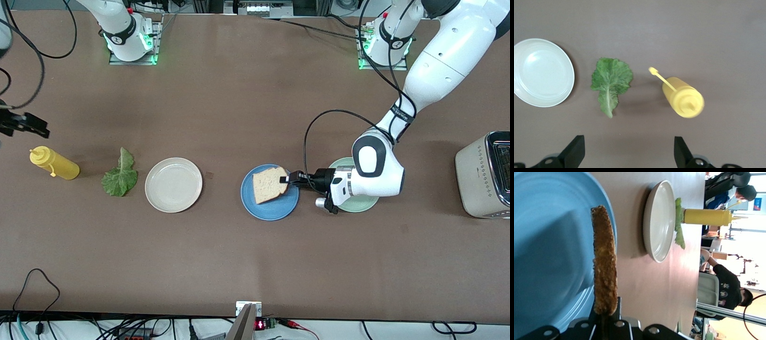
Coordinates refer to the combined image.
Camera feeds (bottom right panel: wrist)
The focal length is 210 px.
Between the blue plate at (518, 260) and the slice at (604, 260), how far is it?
10.3 centimeters
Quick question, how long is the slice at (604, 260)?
7.4 centimeters
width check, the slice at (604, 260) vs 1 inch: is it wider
no
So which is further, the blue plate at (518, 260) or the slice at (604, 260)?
the blue plate
